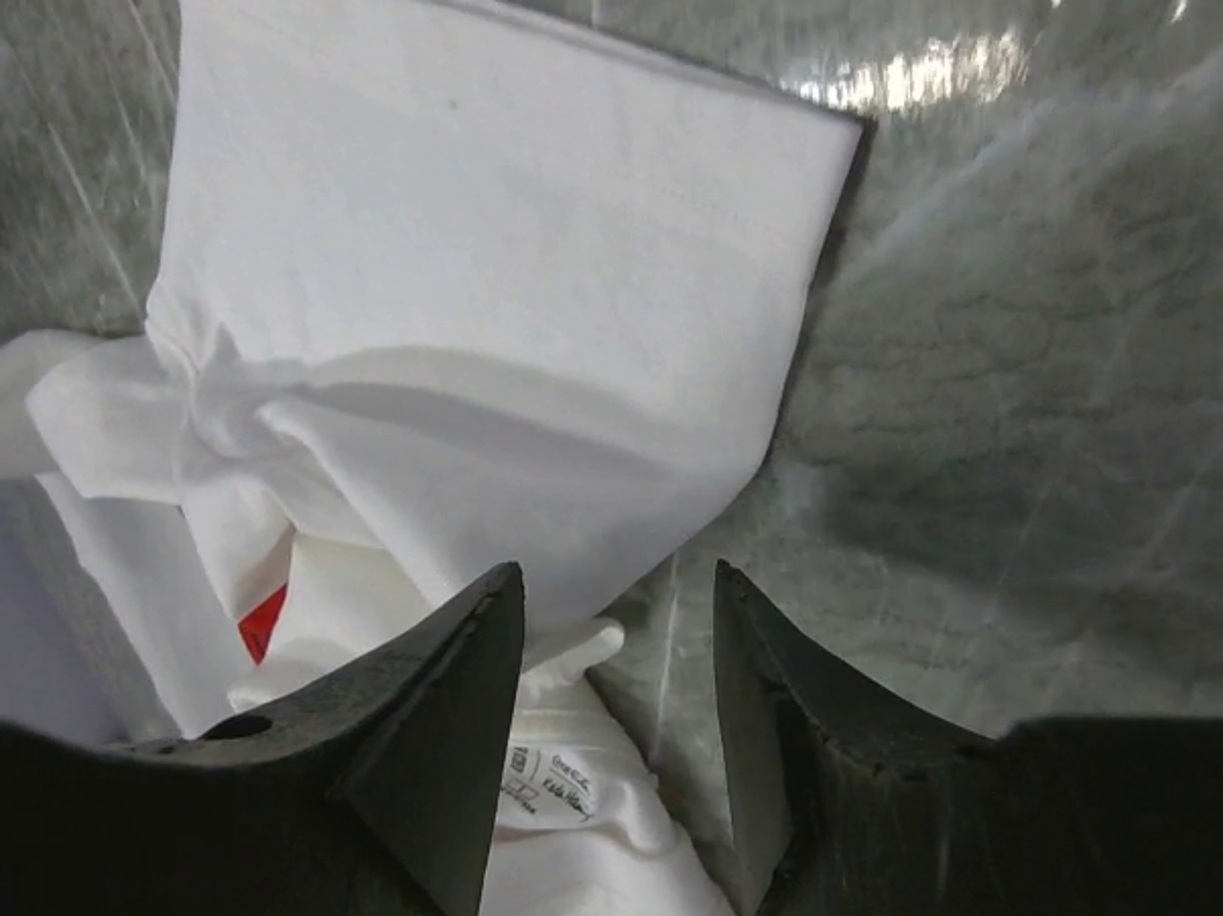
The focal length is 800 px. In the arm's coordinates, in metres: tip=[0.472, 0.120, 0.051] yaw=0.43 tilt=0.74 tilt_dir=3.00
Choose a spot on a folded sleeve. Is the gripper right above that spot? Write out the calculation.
Folded sleeve: pixel (506, 265)
Going straight down, the gripper lands at: (702, 518)
Gap right in the image ≈ -0.054 m
Gap up in the image ≈ 0.045 m
Image right, in the arm's axes = (cos(yaw), sin(yaw)) = (cos(0.43), sin(0.43)) = (0.909, 0.417)
Image up, in the arm's axes = (-sin(yaw), cos(yaw)) = (-0.417, 0.909)
Move = gap right * image right + gap up * image up = -0.054 * (0.909, 0.417) + 0.045 * (-0.417, 0.909) = (-0.068, 0.018) m
New position = tip + move = (0.472, 0.120) + (-0.068, 0.018) = (0.404, 0.138) m
Distance to move = sqrt((-0.068)^2 + 0.018^2) = 0.070 m
Lined up (within 0.02 m)? 0.070 >= 0.02, so no
